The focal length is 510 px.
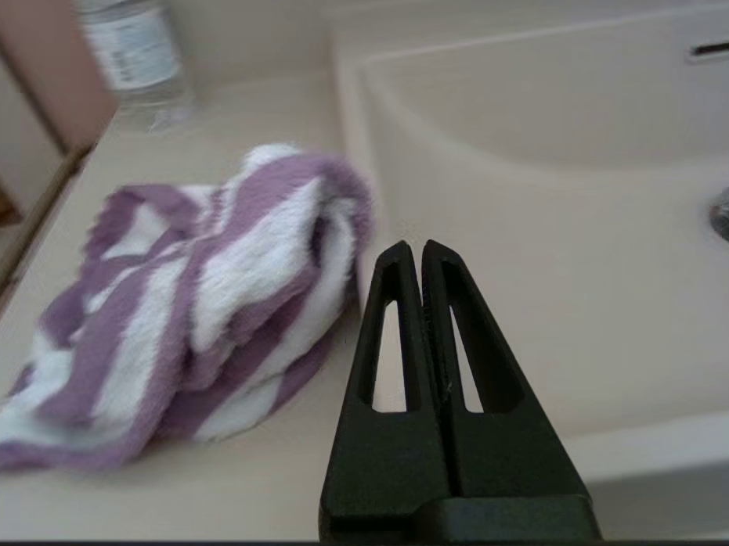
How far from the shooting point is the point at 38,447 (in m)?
0.220

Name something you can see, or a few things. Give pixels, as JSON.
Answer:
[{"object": "crumpled purple-and-white striped towel", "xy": [199, 298]}]

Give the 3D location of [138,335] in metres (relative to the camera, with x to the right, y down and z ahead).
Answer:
(-0.088, 0.025, 0.199)

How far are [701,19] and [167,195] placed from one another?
1.390 ft

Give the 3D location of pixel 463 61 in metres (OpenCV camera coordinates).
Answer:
(0.080, -0.173, 0.416)

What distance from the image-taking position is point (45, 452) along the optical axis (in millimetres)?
220

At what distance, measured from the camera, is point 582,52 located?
41.2 cm

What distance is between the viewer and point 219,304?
0.178 m

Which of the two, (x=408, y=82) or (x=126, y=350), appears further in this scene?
(x=408, y=82)

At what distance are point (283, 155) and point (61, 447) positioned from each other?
6.23 inches

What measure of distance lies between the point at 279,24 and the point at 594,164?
334mm

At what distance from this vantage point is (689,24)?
0.400 meters

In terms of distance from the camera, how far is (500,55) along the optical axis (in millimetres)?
415

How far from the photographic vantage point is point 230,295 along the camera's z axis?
0.580 ft

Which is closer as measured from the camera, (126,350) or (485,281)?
(126,350)

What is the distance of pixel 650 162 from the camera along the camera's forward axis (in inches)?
16.96

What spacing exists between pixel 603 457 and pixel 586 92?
1.180ft

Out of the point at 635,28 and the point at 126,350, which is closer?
the point at 126,350
